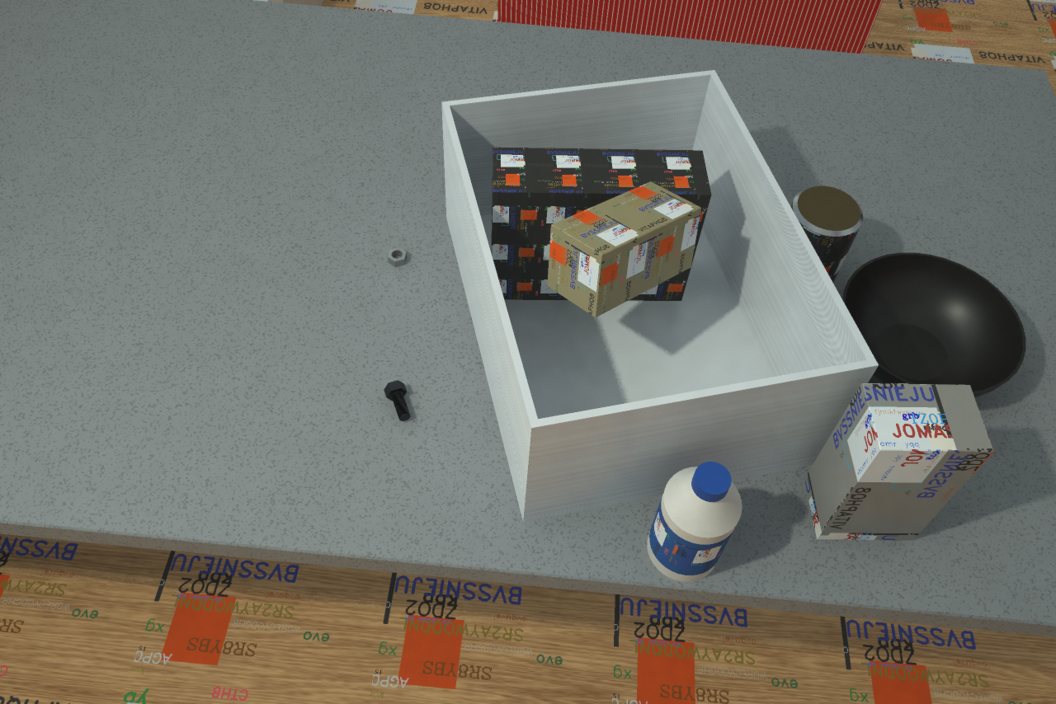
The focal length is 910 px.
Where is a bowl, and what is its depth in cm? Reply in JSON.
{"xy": [935, 322], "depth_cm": 100.9}
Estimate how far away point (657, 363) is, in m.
0.965
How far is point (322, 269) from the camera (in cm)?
102.6
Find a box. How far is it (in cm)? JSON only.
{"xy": [622, 247], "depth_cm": 79.8}
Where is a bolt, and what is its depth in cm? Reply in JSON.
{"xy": [398, 398], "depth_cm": 91.3}
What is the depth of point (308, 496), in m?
0.861
